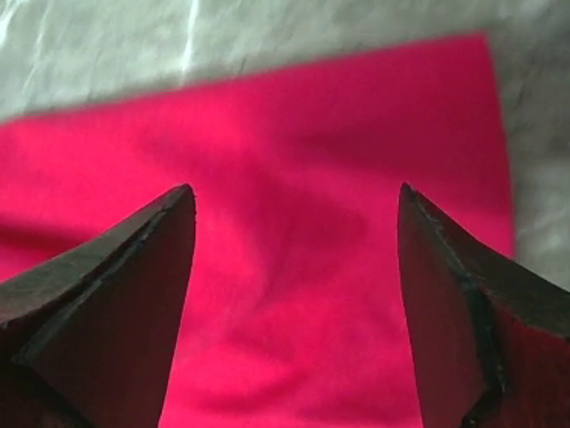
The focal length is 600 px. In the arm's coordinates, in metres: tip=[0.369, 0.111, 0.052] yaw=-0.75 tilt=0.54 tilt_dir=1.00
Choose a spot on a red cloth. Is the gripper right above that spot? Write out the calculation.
Red cloth: at (294, 405)
Where the gripper would land: (312, 147)
Gap right in the picture: about -0.005 m
Gap up in the picture: about -0.088 m
Picture right, in the arm's axes = (cos(yaw), sin(yaw)) = (cos(-0.75), sin(-0.75)) = (0.732, -0.682)
Picture up, in the arm's axes = (-sin(yaw), cos(yaw)) = (0.682, 0.732)
Move = gap right * picture right + gap up * picture up = -0.005 * (0.732, -0.682) + (-0.088) * (0.682, 0.732) = (-0.064, -0.061) m
Goal = tip + move = (0.369, 0.111) + (-0.064, -0.061) = (0.305, 0.050) m
Distance to move = sqrt((-0.064)^2 + (-0.061)^2) = 0.088 m
Lined up (within 0.02 m)? 0.088 >= 0.02, so no
